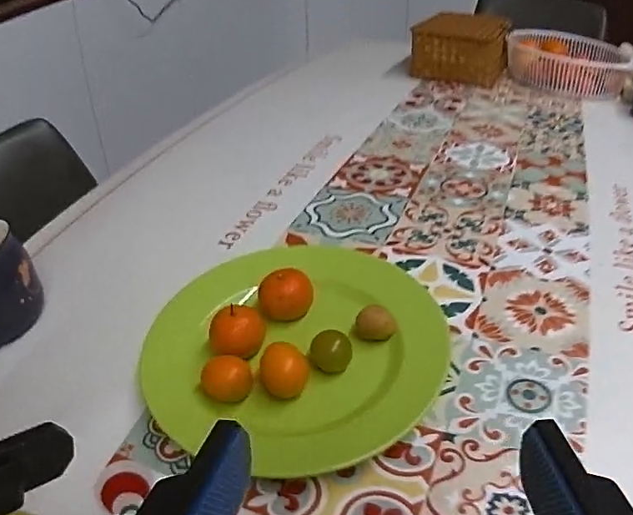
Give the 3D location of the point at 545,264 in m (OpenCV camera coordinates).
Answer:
(0.208, 0.005, 0.438)

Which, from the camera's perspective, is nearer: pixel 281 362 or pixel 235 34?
pixel 281 362

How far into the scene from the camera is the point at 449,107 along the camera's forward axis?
775 millimetres

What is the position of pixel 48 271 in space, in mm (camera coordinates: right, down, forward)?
(-283, 11, 490)

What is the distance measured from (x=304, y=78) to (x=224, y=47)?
2.521 feet

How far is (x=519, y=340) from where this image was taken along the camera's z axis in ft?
1.197

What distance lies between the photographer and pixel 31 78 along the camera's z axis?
38.23 inches

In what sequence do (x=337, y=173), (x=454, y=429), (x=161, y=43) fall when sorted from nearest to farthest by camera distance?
1. (x=454, y=429)
2. (x=337, y=173)
3. (x=161, y=43)

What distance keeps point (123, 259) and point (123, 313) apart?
8.5 centimetres

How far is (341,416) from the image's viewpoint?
31.7 cm

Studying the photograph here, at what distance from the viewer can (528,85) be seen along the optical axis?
34.32 inches

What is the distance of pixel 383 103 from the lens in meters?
0.794

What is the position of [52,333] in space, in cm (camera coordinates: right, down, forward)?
(-23.8, 6.3, 41.3)

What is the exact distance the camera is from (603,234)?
1.548ft

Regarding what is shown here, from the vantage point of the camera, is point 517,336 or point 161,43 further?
point 161,43

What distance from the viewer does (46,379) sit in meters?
0.369

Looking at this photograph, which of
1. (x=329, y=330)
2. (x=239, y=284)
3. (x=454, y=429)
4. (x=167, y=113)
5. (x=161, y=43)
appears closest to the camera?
(x=454, y=429)

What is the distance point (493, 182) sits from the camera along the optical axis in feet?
1.857

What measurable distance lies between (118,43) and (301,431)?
1196 mm

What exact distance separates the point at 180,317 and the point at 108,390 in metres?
0.081

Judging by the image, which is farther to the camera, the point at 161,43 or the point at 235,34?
the point at 235,34

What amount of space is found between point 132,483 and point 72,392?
0.104m

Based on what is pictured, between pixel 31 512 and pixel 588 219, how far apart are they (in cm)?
57.1
